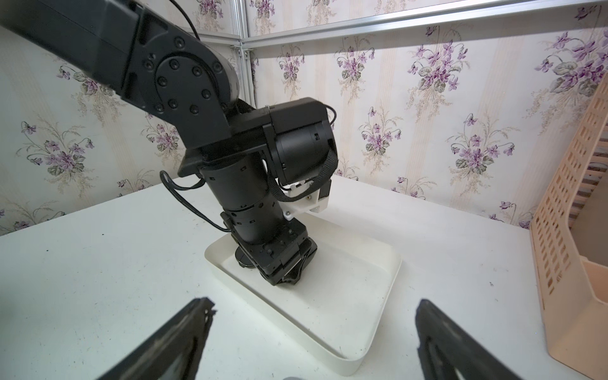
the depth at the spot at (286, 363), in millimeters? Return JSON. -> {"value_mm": 241}
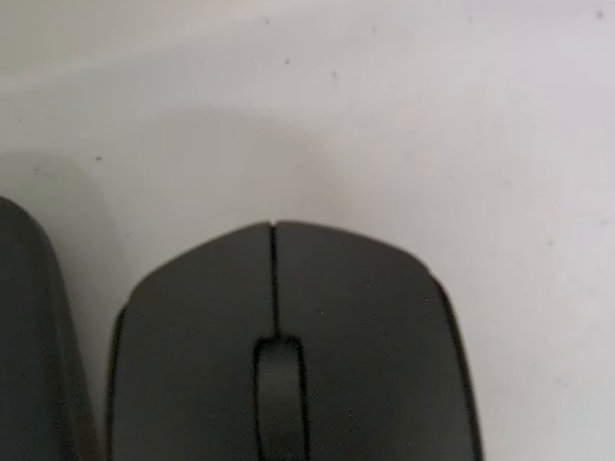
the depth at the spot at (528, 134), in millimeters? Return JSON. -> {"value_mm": 104}
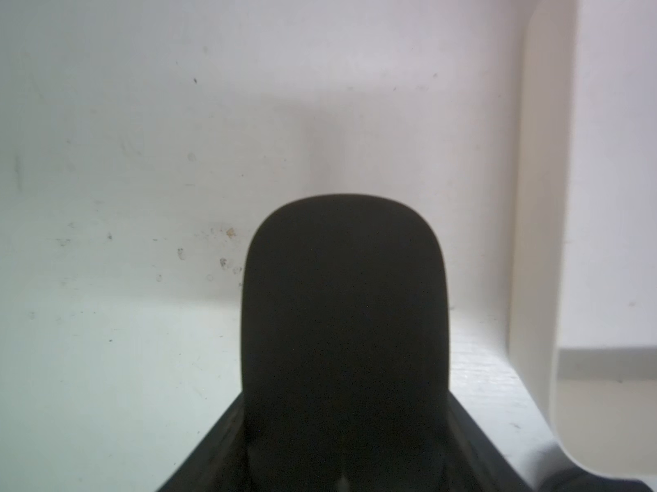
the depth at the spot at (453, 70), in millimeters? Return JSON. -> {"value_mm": 114}
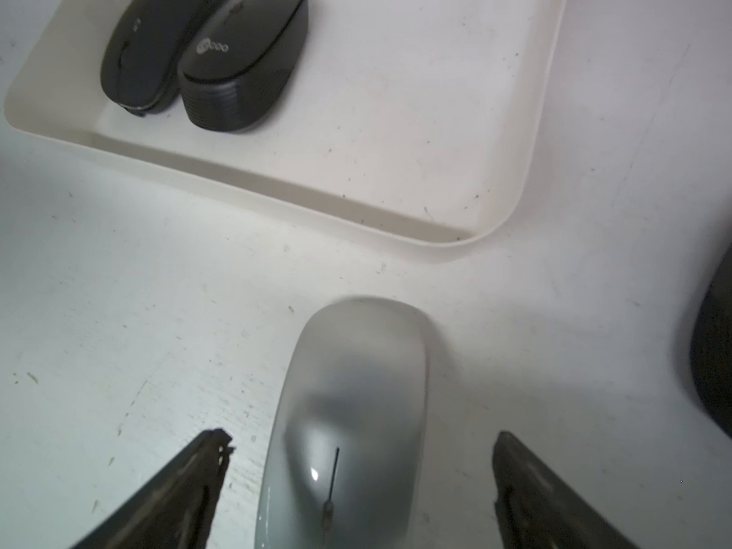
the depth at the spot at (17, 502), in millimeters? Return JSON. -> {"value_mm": 143}
